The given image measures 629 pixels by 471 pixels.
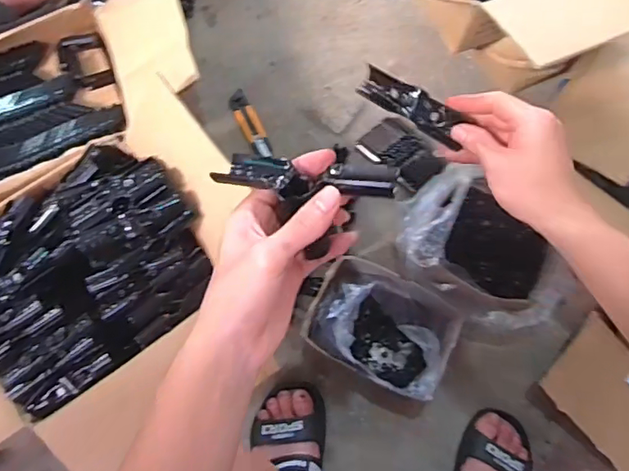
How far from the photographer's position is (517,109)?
1.503 feet

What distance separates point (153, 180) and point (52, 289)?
19.0 centimetres

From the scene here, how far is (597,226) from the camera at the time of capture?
1.420 ft

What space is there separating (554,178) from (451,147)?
100 millimetres

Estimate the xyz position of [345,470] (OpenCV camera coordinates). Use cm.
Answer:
(4.6, 34.9, 81.1)

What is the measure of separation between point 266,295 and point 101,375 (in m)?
0.48

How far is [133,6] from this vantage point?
816mm

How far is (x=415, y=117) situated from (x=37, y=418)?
605mm

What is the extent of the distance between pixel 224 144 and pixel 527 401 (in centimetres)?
63.5

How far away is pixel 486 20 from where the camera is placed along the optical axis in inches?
29.87

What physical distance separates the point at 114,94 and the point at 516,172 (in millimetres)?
689

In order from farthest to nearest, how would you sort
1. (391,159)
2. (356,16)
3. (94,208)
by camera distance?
(356,16)
(391,159)
(94,208)

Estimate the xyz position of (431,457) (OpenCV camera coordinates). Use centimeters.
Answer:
(17.8, 33.9, 83.5)

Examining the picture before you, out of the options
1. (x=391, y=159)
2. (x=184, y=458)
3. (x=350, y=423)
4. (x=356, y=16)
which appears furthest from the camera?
(x=356, y=16)

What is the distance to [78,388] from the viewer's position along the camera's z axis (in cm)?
72.2

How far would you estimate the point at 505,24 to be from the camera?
0.73m

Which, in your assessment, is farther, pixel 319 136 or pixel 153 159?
pixel 319 136

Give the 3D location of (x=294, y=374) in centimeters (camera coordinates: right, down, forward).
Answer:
(-3.0, 21.0, 82.9)

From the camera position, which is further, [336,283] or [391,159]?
[391,159]

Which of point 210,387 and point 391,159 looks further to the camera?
point 391,159

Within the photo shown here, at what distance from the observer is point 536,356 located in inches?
34.60

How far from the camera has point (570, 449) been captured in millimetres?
822

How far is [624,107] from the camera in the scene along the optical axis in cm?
81.6
